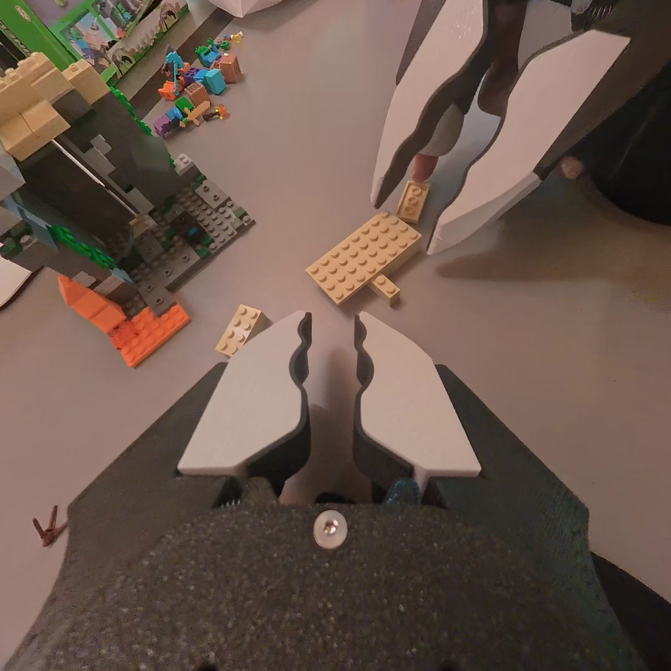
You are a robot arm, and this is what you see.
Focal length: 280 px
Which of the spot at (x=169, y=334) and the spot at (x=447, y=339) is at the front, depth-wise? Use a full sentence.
Between the spot at (x=447, y=339) and the spot at (x=169, y=334), the nearer to the camera turns out to be the spot at (x=447, y=339).
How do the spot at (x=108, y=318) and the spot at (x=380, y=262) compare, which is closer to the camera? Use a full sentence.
Of the two, the spot at (x=108, y=318) and the spot at (x=380, y=262), the one nearest the camera is the spot at (x=380, y=262).
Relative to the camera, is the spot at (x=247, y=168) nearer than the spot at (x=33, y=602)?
no
